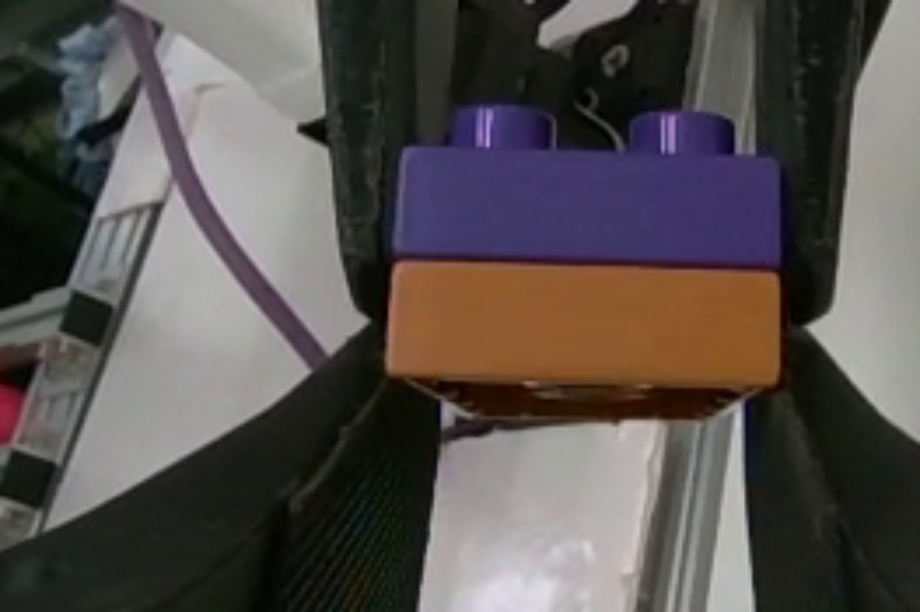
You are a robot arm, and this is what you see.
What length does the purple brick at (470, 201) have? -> 3.1 cm
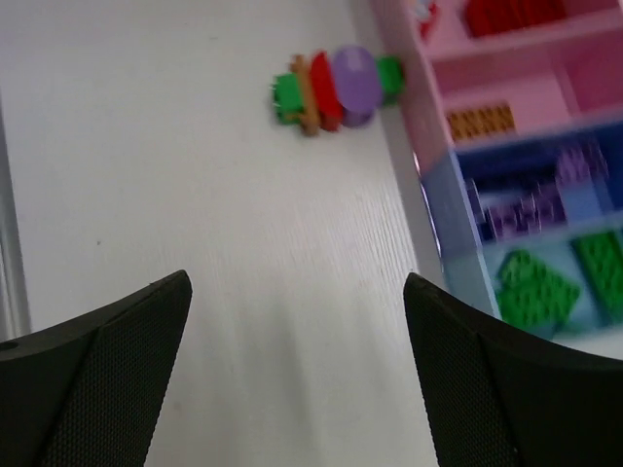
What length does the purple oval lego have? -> 6.7 cm
